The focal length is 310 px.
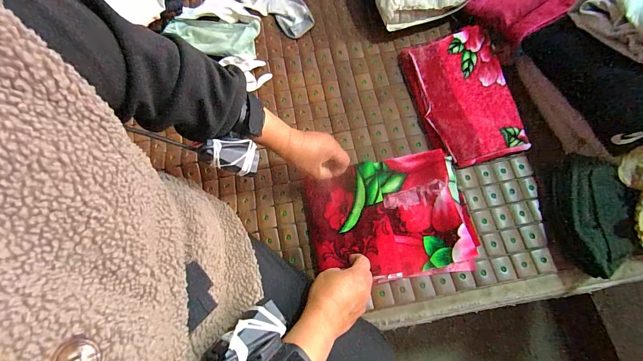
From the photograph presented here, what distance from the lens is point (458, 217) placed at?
1.562ft

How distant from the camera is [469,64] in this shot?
549mm

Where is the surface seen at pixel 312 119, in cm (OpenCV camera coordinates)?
(-1.7, -11.7, 58.2)

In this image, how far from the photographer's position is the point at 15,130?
13.9 centimetres

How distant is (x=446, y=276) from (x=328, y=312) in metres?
0.22

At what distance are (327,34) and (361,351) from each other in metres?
0.57

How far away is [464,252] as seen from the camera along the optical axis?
18.46 inches

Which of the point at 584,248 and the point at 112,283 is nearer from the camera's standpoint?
the point at 112,283

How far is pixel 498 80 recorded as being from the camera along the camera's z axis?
20.99 inches

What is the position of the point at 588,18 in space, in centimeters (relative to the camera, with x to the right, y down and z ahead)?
(38.7, -23.4, 44.5)

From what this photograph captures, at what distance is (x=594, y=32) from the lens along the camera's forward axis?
44.1 centimetres

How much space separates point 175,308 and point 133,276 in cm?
7.2

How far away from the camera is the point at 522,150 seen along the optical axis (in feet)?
1.70

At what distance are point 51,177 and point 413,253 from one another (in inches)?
17.09

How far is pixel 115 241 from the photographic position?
178 millimetres

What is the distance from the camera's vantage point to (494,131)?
0.51m

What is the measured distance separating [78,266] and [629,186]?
628 mm

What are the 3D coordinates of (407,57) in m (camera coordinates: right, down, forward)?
(0.159, -0.229, 0.572)

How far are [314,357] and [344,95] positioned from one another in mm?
438

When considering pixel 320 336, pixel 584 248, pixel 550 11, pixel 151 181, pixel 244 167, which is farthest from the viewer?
pixel 550 11

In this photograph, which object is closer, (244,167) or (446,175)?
(244,167)

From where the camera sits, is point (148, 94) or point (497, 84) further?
point (497, 84)

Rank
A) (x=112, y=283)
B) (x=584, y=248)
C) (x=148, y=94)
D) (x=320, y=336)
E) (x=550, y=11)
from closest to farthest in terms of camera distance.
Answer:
(x=112, y=283) < (x=148, y=94) < (x=320, y=336) < (x=584, y=248) < (x=550, y=11)
